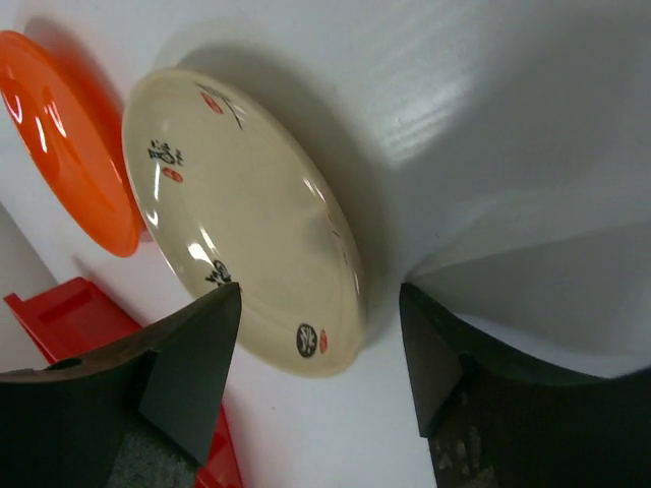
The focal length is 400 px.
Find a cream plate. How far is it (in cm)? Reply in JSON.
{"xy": [238, 207], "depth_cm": 18.7}
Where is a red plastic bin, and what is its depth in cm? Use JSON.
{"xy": [71, 319], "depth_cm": 42.6}
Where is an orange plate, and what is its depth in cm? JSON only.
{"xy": [66, 122], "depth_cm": 24.5}
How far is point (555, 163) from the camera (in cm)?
9.4
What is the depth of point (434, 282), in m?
0.137
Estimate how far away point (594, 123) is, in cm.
8.5
